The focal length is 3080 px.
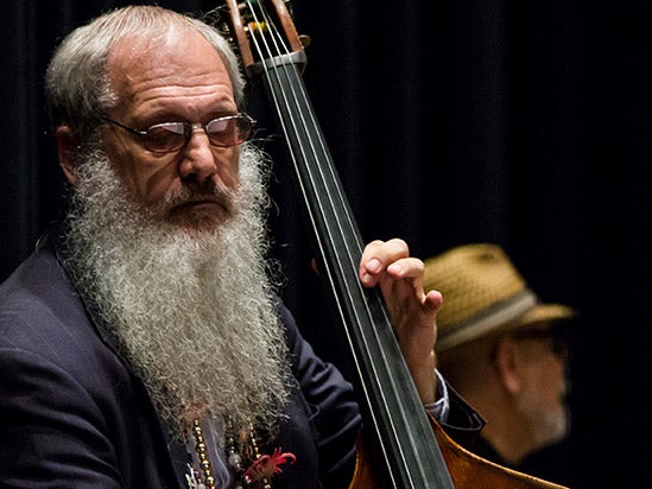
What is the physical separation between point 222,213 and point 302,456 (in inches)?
14.0

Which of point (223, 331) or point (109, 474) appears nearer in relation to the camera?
point (109, 474)

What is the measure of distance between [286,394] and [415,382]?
43 centimetres

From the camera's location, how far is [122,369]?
3814 millimetres

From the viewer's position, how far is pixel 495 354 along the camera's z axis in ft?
20.4

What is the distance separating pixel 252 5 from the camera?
4.21 meters

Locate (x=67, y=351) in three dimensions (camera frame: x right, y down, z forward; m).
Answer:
(-0.31, 0.13, 3.67)

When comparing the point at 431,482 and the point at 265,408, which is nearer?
the point at 431,482

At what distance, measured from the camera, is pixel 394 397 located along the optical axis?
3606mm

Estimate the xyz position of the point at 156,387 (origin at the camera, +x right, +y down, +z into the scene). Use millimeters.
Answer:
(-214, 181, 3894)

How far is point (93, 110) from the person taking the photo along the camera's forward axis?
4153 mm

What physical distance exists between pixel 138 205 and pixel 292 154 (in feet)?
0.94

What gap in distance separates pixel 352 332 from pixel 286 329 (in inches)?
38.8

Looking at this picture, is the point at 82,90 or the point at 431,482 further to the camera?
the point at 82,90

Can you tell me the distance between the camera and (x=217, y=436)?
13.4ft

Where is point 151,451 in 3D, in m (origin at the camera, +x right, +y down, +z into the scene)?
(-0.21, 0.25, 3.79)

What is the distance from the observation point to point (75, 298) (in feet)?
12.9

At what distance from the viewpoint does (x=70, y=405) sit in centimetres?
354

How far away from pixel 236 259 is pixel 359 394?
67 cm

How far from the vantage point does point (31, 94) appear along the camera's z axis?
5.24 metres

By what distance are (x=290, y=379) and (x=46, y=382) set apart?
2.98 feet
